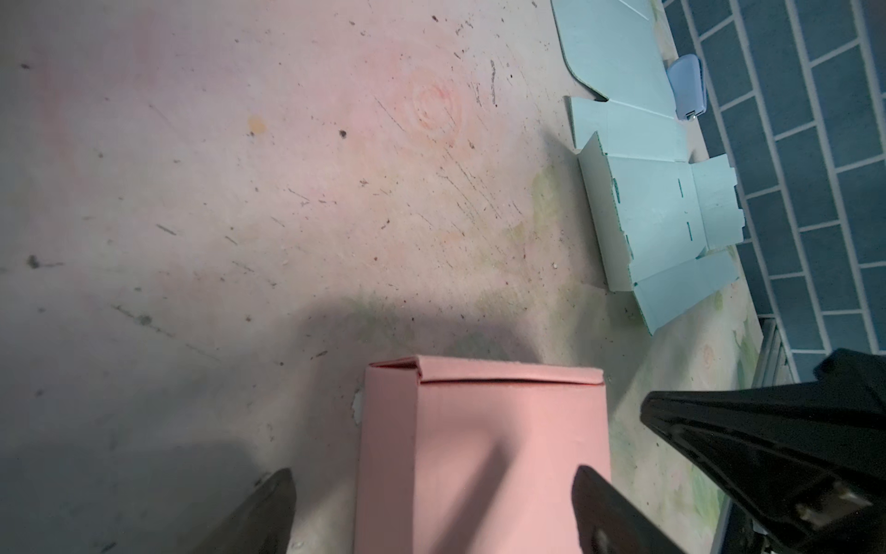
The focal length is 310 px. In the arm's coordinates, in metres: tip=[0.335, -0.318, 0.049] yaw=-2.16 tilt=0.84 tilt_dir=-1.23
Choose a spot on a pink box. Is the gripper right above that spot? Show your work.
Pink box: at (481, 435)
Spot straight below the gripper: (428, 482)
Error right in the image ≈ 0.018 m
Error up in the image ≈ 0.011 m
Image right, in the arm's axes = (cos(yaw), sin(yaw)) = (cos(-2.16), sin(-2.16)) = (-0.556, -0.831)
Image up, in the arm's axes = (-sin(yaw), cos(yaw)) = (0.831, -0.556)
Move = error right × image right + error up × image up = 0.018 × (-0.556, -0.831) + 0.011 × (0.831, -0.556) = (-0.001, -0.021) m
Goal = tip + move = (0.335, -0.318) + (-0.001, -0.021) = (0.334, -0.339) m
Length of the move = √((-0.001)² + (-0.021)²) = 0.021 m
Lined up (within 0.02 m)? 0.021 ≥ 0.02, so no
